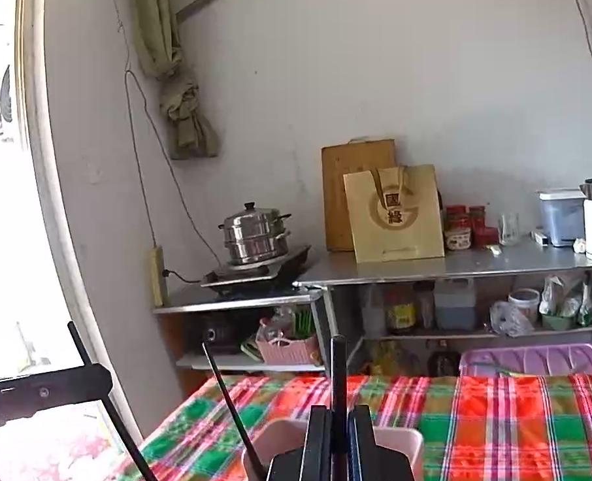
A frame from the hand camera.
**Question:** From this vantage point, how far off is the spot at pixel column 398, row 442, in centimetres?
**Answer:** about 29.6cm

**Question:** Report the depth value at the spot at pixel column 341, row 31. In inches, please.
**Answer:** about 60.5in

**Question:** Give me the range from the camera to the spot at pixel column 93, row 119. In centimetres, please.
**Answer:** about 137.8cm

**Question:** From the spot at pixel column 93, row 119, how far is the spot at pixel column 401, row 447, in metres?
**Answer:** about 1.542m

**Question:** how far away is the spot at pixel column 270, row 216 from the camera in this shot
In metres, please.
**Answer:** about 1.517m

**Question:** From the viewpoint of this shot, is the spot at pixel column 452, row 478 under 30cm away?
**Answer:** no

